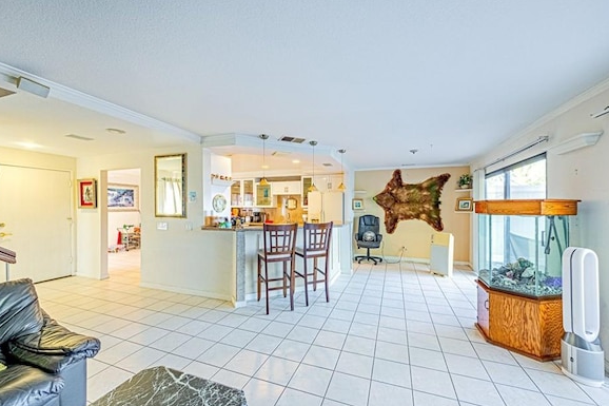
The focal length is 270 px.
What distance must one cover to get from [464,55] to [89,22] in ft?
7.35

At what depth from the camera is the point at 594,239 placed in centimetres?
229

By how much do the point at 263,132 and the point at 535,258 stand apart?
3.29 m

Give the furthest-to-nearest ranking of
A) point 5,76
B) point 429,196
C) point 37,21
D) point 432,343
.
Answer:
1. point 429,196
2. point 432,343
3. point 5,76
4. point 37,21

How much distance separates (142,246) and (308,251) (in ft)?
9.22

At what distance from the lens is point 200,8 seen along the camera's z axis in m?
1.36

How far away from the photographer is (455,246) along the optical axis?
632 centimetres

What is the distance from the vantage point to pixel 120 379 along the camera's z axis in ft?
7.14

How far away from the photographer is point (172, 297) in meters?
4.04

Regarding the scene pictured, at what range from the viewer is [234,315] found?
11.1 feet

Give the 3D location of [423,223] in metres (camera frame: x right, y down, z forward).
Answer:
(2.87, 0.48, 6.52)

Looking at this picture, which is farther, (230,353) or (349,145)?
(349,145)

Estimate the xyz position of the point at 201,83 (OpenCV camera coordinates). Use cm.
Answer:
(-84, -98, 222)

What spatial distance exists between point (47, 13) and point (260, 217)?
6.43 m

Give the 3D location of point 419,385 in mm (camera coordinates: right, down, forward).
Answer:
(883, 1392, 2069)

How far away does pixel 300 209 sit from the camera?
7.55 metres

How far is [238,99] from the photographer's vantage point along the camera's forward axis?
2.54 m

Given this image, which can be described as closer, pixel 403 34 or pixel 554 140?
pixel 403 34

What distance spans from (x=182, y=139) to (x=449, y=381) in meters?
3.95

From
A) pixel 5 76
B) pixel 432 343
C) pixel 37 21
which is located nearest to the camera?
pixel 37 21

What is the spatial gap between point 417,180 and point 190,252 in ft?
17.3

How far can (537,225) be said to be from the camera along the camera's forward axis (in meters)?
2.51

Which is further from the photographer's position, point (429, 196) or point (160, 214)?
point (429, 196)
